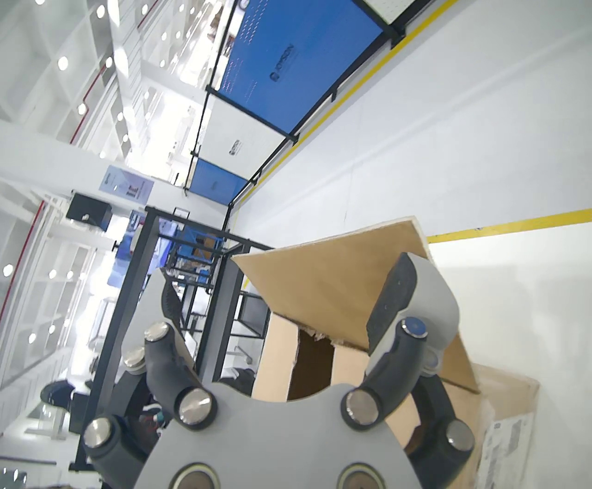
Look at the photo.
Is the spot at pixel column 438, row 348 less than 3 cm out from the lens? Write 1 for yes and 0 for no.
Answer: 0
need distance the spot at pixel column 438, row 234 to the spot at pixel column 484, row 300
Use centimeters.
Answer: 85 cm
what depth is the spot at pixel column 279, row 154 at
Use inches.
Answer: 126 in
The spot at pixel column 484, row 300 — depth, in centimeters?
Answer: 26 cm
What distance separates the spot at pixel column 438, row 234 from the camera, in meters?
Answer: 0.98 m
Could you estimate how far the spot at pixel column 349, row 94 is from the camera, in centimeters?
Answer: 201 cm
